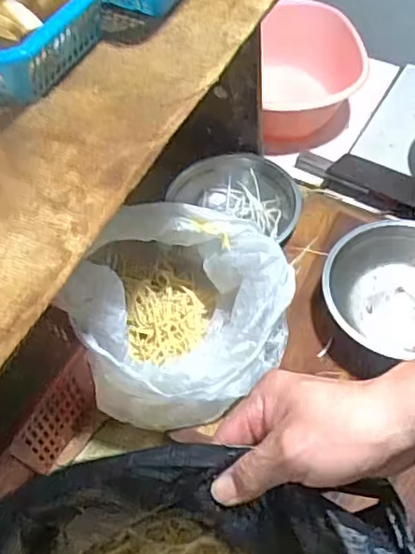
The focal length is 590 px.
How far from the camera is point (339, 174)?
84.9 cm

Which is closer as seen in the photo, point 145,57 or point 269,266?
point 145,57

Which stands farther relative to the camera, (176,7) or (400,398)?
(176,7)

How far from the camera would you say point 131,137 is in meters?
0.455

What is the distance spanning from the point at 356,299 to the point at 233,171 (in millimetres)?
258

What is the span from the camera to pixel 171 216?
675 mm

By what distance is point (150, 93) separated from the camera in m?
0.489

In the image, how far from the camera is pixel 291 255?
2.528 ft

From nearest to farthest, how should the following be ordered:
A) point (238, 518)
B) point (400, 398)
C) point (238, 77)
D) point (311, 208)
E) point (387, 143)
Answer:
point (400, 398) < point (238, 518) < point (238, 77) < point (311, 208) < point (387, 143)

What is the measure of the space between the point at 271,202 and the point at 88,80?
382 mm

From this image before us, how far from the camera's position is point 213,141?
88.0 centimetres

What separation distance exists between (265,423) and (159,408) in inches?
11.30

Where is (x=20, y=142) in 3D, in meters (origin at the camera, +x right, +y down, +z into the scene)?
(-0.142, -0.103, 0.464)

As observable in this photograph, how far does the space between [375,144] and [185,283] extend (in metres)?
0.378

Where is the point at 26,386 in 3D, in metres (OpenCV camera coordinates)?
(-0.170, 0.103, 0.574)

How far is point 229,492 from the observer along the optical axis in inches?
14.55

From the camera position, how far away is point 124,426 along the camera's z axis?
665mm

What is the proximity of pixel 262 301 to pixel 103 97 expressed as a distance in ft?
0.869

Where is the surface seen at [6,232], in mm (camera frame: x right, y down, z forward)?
(-137, -30, 416)

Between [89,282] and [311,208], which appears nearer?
[89,282]

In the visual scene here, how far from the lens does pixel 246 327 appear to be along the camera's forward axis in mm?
619

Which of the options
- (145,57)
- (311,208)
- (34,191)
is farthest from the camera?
(311,208)

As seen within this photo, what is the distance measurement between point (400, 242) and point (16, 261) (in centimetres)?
47.1
